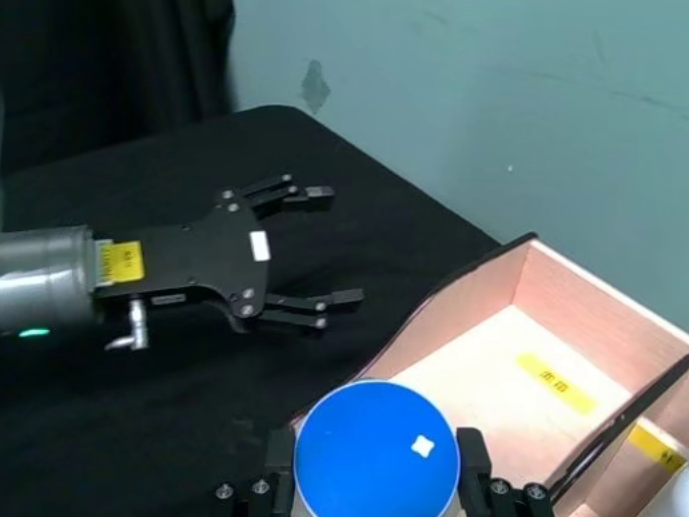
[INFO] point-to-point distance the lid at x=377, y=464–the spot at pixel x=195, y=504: 23.2 cm
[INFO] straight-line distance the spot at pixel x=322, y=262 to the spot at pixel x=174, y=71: 51.3 cm
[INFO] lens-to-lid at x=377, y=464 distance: 14.6 cm
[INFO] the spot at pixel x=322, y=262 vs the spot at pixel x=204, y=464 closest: The spot at pixel x=204, y=464
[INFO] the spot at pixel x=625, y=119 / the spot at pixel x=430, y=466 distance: 35.4 cm
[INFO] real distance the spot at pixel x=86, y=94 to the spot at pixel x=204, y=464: 71.5 cm
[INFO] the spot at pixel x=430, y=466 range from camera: 14.4 cm
